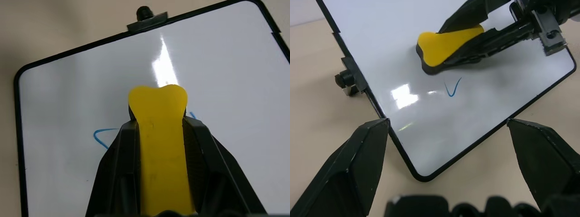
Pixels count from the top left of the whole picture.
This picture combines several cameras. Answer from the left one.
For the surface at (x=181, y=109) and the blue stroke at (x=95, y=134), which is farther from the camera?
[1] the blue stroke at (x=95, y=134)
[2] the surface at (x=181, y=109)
1
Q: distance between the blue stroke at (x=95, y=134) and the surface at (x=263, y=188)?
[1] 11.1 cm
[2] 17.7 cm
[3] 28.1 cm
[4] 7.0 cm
1
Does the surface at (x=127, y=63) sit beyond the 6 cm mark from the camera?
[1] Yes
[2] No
1
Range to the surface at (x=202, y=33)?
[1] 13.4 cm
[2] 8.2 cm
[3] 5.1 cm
1
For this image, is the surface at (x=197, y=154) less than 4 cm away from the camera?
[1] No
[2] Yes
1
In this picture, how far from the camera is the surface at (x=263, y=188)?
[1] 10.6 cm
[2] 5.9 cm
1
